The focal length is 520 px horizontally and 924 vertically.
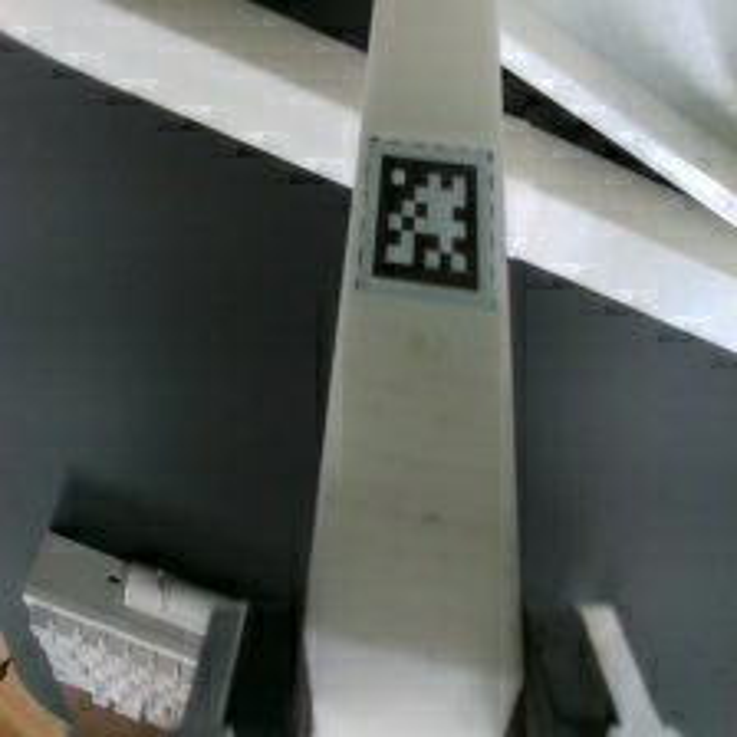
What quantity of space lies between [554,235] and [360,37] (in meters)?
0.096

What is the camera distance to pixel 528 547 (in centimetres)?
34.7

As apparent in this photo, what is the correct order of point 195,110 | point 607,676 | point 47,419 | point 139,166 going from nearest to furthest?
1. point 607,676
2. point 195,110
3. point 139,166
4. point 47,419

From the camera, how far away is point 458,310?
0.091 meters

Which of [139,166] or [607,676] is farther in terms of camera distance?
[139,166]

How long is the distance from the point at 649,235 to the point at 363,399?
17.9 cm

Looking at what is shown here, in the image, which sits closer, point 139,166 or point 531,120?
point 531,120

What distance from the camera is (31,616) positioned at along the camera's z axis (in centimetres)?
38.5

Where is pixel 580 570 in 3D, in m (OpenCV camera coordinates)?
(0.139, 0.078, 0.349)

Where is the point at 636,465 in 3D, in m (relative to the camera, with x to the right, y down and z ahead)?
(0.155, 0.034, 0.307)

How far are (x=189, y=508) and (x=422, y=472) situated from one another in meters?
0.329

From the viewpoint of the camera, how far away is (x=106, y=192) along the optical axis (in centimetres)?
27.5

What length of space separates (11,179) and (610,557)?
14.82 inches

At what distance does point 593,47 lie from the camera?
21.3 cm

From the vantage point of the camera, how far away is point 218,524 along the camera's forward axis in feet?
1.241

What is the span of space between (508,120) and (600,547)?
189 millimetres

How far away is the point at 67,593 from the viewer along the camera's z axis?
1.284 feet

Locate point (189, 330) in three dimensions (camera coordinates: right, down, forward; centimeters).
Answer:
(-10.9, -1.1, 30.7)

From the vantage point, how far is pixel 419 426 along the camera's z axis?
0.084 m

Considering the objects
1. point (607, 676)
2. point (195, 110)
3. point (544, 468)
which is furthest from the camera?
point (544, 468)

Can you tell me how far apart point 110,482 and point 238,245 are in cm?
17.2

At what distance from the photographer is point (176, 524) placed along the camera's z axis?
38.5 cm

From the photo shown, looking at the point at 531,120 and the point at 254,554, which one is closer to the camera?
the point at 531,120
